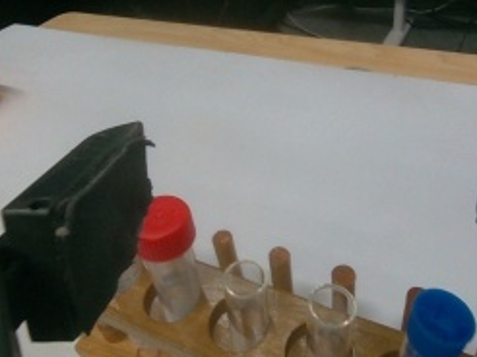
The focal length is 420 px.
* **the red-capped tube located at [165, 229]_width:** 1.7 centimeters
* **farther object (the red-capped tube located at [165, 229] | the wooden rack located at [190, 328]):** the wooden rack
